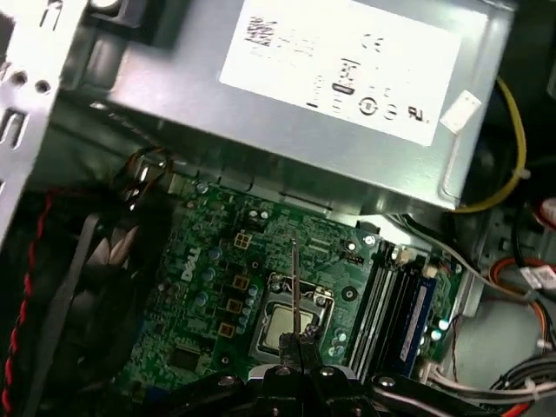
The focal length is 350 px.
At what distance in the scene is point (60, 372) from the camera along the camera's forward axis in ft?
0.477

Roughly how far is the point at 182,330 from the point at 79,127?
0.548 ft

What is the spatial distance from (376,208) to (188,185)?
0.145 m

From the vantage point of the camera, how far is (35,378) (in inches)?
4.53

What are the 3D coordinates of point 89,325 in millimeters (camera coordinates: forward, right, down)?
(146, -80, 48)

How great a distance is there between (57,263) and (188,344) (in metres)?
0.162

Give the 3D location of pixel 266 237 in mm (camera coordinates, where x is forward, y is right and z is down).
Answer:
(261, -8, 18)

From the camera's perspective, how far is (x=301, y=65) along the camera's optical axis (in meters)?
0.122

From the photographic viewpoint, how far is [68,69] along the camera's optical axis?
0.110 m

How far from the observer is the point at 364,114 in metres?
0.122

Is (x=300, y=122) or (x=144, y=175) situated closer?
(x=300, y=122)

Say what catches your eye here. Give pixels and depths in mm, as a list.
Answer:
- grey power-supply box [287,78]: 121 mm

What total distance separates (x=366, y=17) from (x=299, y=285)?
0.178 meters

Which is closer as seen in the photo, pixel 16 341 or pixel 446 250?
pixel 16 341

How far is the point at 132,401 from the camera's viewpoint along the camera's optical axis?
0.237 meters

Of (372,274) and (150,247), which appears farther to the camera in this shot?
(372,274)

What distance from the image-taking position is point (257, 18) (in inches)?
4.78

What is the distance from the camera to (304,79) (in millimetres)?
122
